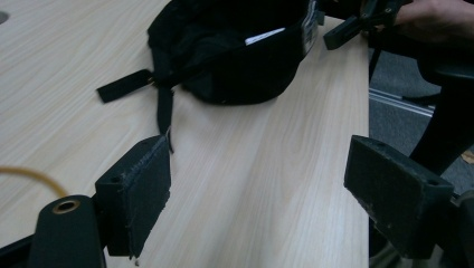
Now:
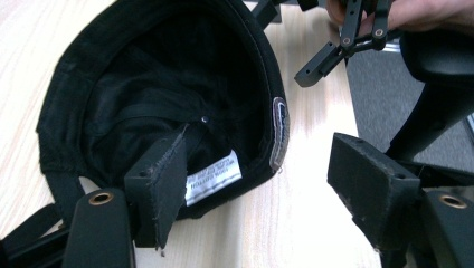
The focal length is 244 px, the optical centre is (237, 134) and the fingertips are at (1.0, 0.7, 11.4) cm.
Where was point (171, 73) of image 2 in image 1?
[235, 32]
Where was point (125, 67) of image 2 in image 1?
[206, 21]
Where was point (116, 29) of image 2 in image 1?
out of view
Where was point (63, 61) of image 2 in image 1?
[170, 4]
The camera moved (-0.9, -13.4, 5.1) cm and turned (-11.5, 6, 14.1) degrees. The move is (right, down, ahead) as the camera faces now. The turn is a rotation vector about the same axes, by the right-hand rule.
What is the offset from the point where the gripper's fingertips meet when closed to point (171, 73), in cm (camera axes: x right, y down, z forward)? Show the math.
Match in image 1: (235, 32)
Lens distortion: small
Without the rotation = (235, 32) rotated by (11.5, -6, -14.1) degrees = (173, -25)
Disparity in y = -25 - 73 = -98 px
Pixels from centre = -25 - 134 = -159 px
Depth = (focal length * move down - pixels from centre * move ahead) / disparity = (244 * (-13.4) - (-159) * 5.1) / (-98) = (-3269.6 - (-810.9)) / (-98) = -2458.7 / (-98) = 25.1 cm
Right of the camera = (x - centre x) * depth / focal length = (171 - 237) * 25.1 / 244 = -6.8 cm
Down from the camera = (y - centre y) * depth / focal length = (73 - 134) * 25.1 / 244 = -6.3 cm
From the fingertips = (right, down, depth) - fingertips = (-6.8, -6.3, 25.1) - (1.0, 0.7, 11.4) = (-7.8, -7.0, 13.7) cm
Would the fingertips close on that exact spot? no
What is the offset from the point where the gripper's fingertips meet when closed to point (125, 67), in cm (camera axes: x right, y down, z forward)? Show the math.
Match in image 1: (206, 21)
Lens distortion: small
Without the rotation = (206, 21) rotated by (11.5, -6, -14.1) degrees = (137, -33)
Disparity in y = -33 - 67 = -100 px
Pixels from centre = -33 - 134 = -167 px
Depth = (focal length * move down - pixels from centre * move ahead) / disparity = (244 * (-13.4) - (-167) * 5.1) / (-100) = (-3269.6 - (-851.7)) / (-100) = -2417.9 / (-100) = 24.2 cm
Right of the camera = (x - centre x) * depth / focal length = (125 - 237) * 24.2 / 244 = -11.1 cm
Down from the camera = (y - centre y) * depth / focal length = (67 - 134) * 24.2 / 244 = -6.6 cm
From the fingertips = (right, down, depth) - fingertips = (-11.1, -6.6, 24.2) - (1.0, 0.7, 11.4) = (-12.1, -7.3, 12.8) cm
Would the fingertips close on that exact spot? no
